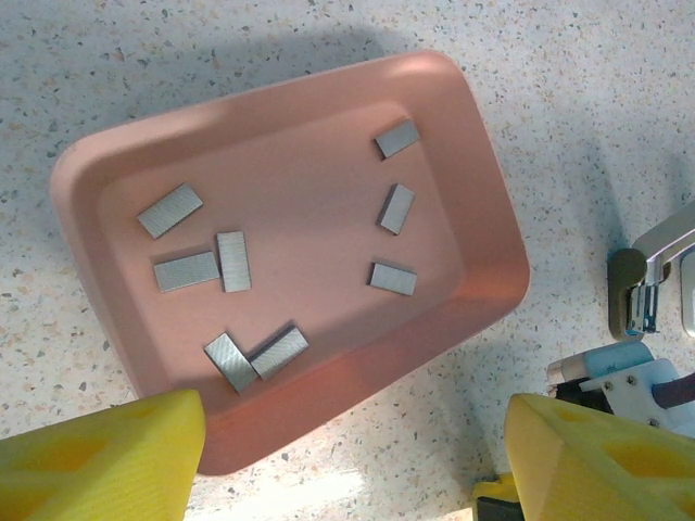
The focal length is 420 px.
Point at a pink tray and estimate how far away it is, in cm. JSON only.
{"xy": [480, 205], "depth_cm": 21.8}
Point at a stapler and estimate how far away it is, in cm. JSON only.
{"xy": [640, 291], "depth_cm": 27.9}
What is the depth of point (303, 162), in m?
0.21
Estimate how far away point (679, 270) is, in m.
0.32
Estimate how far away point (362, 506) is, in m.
0.22
